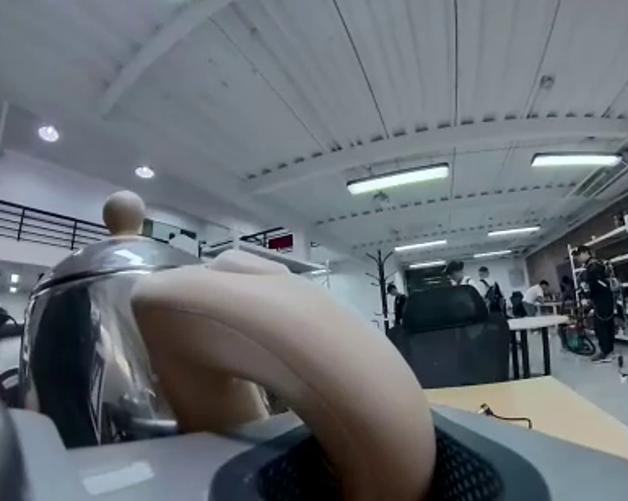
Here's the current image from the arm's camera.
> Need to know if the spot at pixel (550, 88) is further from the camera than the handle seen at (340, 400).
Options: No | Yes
Yes
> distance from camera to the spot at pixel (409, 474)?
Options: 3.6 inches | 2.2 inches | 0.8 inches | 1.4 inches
2.2 inches
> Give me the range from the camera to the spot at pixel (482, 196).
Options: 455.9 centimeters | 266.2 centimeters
266.2 centimeters
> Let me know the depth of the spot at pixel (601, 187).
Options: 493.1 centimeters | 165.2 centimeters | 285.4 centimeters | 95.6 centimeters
165.2 centimeters
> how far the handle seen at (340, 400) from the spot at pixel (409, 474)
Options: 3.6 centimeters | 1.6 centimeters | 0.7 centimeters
3.6 centimeters
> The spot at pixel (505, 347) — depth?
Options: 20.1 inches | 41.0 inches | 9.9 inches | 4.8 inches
20.1 inches
